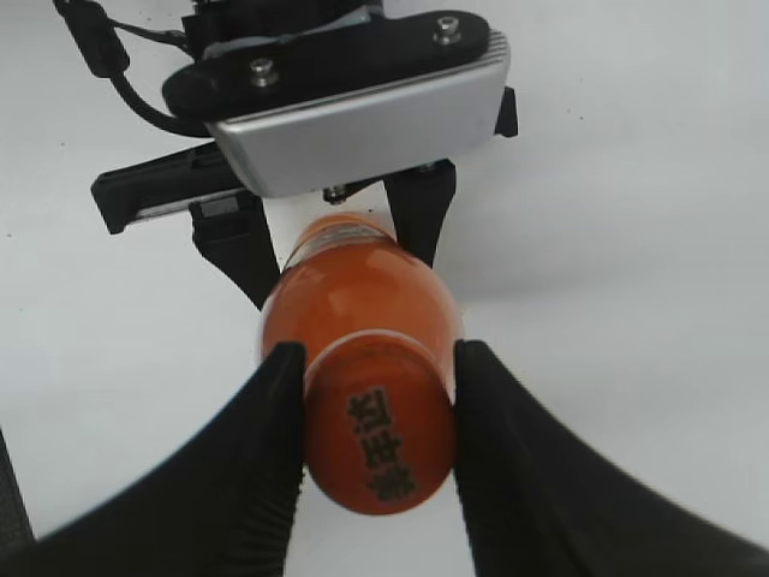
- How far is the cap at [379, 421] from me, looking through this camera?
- 10.8 cm
